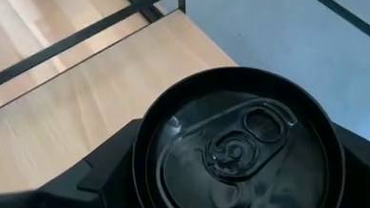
- Say which is more distant from the camera: the can @ <238, 166> or the spot at <352, 127>.
- the spot at <352, 127>
- What's the camera depth reading for the spot at <253, 93>?
- 9.3 cm
- Checking: how far is the spot at <244, 25> from my camera right now?
- 157.0 cm
- What's the length of the vector from the can @ <238, 166> to the spot at <299, 12>?
- 171.8 cm
- ok so the spot at <38, 96> and the spot at <299, 12>, which one is further away from the camera in this shot
- the spot at <299, 12>
- What's the distance from my viewpoint to the spot at <143, 144>?
- 8.7 cm
- Camera-to-spot at <270, 7> range?
- 163.1 cm
